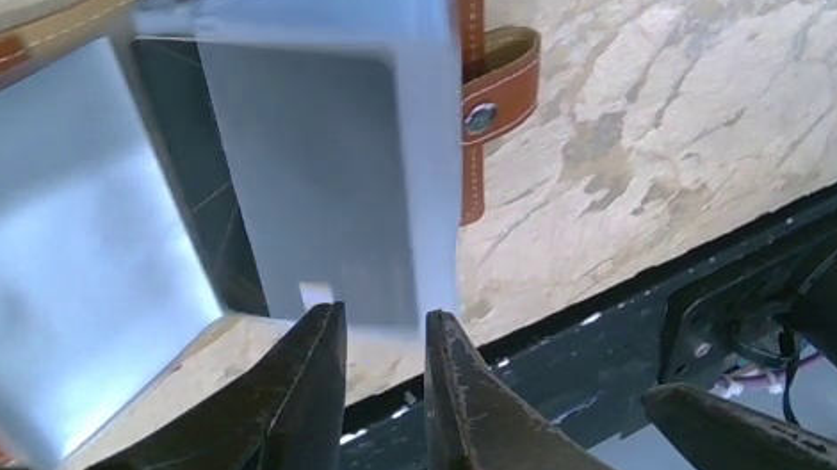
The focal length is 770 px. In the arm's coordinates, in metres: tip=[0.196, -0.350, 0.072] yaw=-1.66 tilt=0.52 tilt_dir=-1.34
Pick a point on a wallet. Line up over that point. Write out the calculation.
Wallet: pixel (184, 157)
Spot straight below the gripper: (289, 178)
Offset right in the picture ~ -0.022 m
Offset up in the picture ~ 0.011 m
Picture right, in the arm's axes = (cos(yaw), sin(yaw)) = (cos(-1.66), sin(-1.66)) = (-0.089, -0.996)
Picture up, in the arm's axes = (-sin(yaw), cos(yaw)) = (0.996, -0.089)
Move = offset right * picture right + offset up * picture up = -0.022 * (-0.089, -0.996) + 0.011 * (0.996, -0.089) = (0.013, 0.021) m
New position = tip + move = (0.196, -0.350) + (0.013, 0.021) = (0.209, -0.329) m
Length of the move = sqrt(0.013**2 + 0.021**2) = 0.025 m
Lined up before the move (within 0.02 m)? 0.025 >= 0.02, so no
